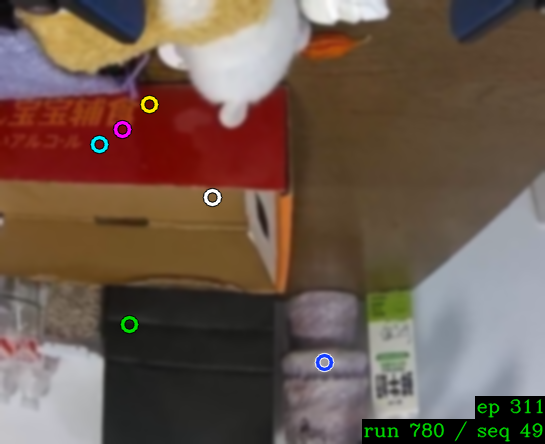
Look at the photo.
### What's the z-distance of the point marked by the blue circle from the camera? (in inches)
27.2 inches

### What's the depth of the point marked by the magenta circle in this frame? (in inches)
10.3 inches

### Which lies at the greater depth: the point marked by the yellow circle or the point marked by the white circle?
the point marked by the white circle

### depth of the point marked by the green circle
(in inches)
27.5 inches

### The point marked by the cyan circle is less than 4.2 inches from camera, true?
nope

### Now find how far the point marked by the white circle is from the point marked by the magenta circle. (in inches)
6.7 inches

